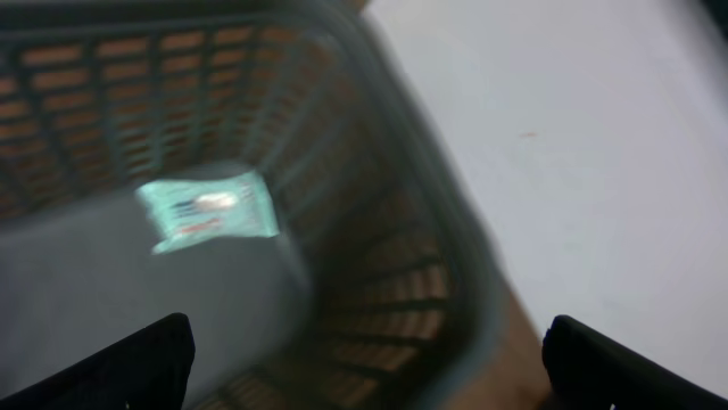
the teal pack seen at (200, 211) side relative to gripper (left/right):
left
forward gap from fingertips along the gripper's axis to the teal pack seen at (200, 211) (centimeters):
28.3
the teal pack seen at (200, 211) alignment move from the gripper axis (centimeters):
17.9 left, 10.8 down
